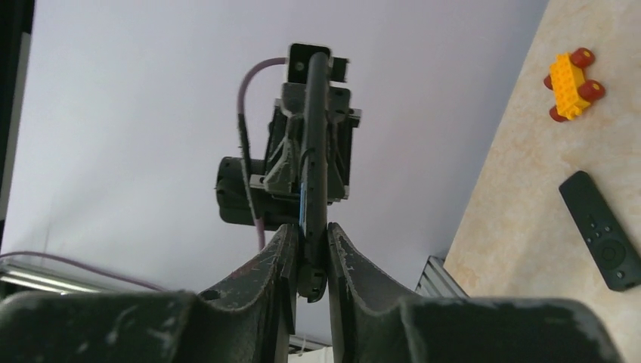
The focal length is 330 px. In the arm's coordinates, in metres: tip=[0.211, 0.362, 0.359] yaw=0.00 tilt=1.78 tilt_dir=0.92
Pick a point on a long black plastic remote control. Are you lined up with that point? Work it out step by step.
Long black plastic remote control: pixel (615, 255)
Where the gripper would land if it went straight down: right of the picture
Error right in the picture ≈ 0.021 m (as if seen from straight overhead; perspective puts the point's pixel left of the landing spot)
Error up in the picture ≈ 0.174 m
Picture right, in the arm's axes = (cos(yaw), sin(yaw)) = (cos(0.00), sin(0.00)) = (1.000, 0.000)
Picture up, in the arm's axes = (-sin(yaw), cos(yaw)) = (0.000, 1.000)
Move = error right * picture right + error up * picture up = 0.021 * (1.000, 0.000) + 0.174 * (0.000, 1.000) = (0.021, 0.174) m
New position = tip + move = (0.211, 0.362) + (0.021, 0.174) = (0.232, 0.536) m
Distance to move = sqrt(0.021^2 + 0.174^2) = 0.175 m
Lined up (within 0.02 m)? 0.175 >= 0.02, so no
